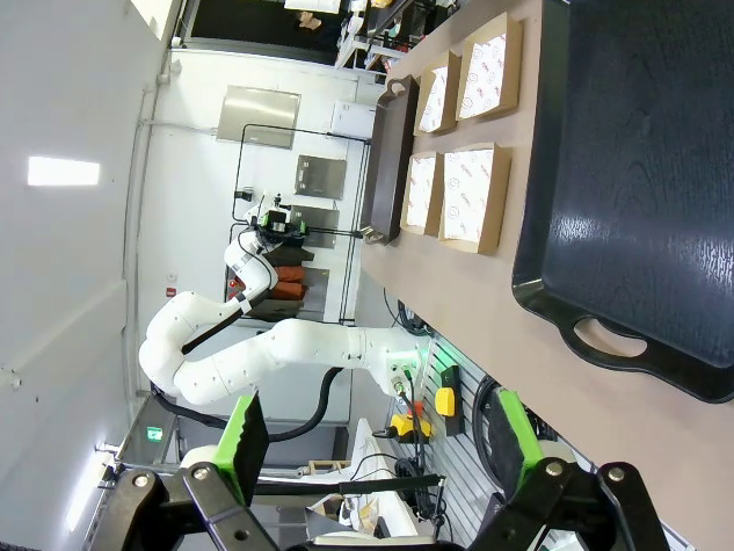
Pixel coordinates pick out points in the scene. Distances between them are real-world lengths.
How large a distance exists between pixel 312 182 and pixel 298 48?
153.2 centimetres

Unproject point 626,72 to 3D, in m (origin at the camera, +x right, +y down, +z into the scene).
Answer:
(0.237, -0.187, 0.302)

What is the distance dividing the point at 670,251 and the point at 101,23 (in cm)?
334.3

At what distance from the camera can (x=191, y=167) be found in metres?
4.02

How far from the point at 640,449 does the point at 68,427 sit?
10.921ft

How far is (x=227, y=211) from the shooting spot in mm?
4179

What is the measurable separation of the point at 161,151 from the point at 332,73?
1.98 meters

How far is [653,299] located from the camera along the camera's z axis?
10.95 inches

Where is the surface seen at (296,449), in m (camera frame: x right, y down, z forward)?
(-0.856, 2.098, 4.743)

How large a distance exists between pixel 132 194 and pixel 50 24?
2.29 metres

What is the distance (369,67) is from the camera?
388.0cm

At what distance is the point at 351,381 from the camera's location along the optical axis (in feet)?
15.38

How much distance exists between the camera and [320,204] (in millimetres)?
4393

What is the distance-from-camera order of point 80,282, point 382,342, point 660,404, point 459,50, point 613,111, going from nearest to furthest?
point 660,404, point 613,111, point 459,50, point 382,342, point 80,282

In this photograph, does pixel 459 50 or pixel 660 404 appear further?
pixel 459 50

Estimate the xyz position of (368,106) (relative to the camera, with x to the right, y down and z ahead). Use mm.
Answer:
(12, -1827, 4302)

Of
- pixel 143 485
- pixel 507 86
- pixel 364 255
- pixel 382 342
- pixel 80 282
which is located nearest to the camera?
pixel 143 485

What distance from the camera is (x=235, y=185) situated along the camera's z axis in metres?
4.16

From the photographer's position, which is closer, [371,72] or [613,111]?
[613,111]

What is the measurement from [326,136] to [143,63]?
6.732 feet

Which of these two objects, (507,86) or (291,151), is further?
(291,151)

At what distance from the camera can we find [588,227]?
0.36 metres

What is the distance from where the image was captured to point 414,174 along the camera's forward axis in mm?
798
